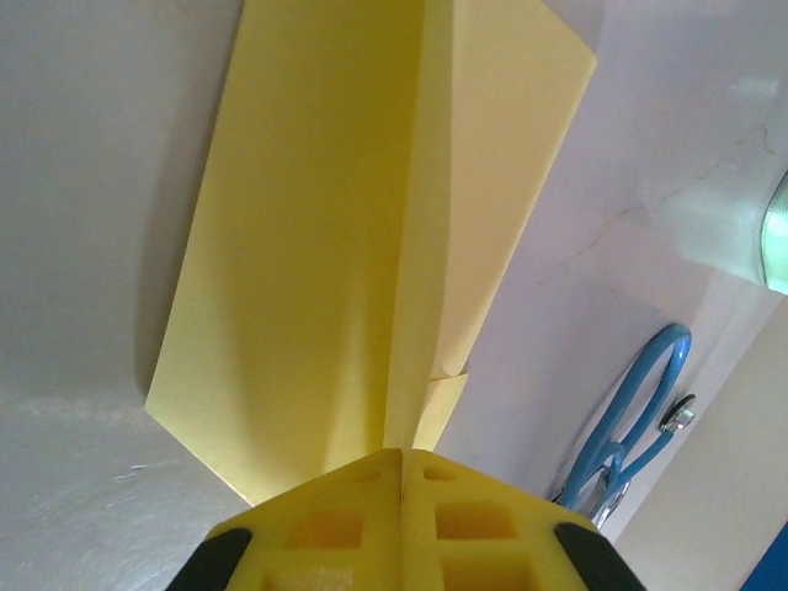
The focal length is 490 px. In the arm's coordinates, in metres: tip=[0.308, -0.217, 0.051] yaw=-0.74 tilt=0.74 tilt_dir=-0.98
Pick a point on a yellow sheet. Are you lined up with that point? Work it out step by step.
Yellow sheet: at (340, 276)
Where the gripper would land if it went straight down: (322, 397)
Gap right in the image ≈ 0.010 m
Gap up in the image ≈ 0.028 m
Image right, in the arm's axes = (cos(yaw), sin(yaw)) = (cos(-0.74), sin(-0.74)) = (0.738, -0.674)
Image up, in the arm's axes = (-sin(yaw), cos(yaw)) = (0.674, 0.738)
Move = gap right * image right + gap up * image up = 0.010 * (0.738, -0.674) + 0.028 * (0.674, 0.738) = (0.026, 0.014) m
Target = tip + move = (0.308, -0.217) + (0.026, 0.014) = (0.334, -0.203) m
Distance to move = sqrt(0.026^2 + 0.014^2) = 0.030 m
Lined up (within 0.02 m)? 0.030 >= 0.02, so no
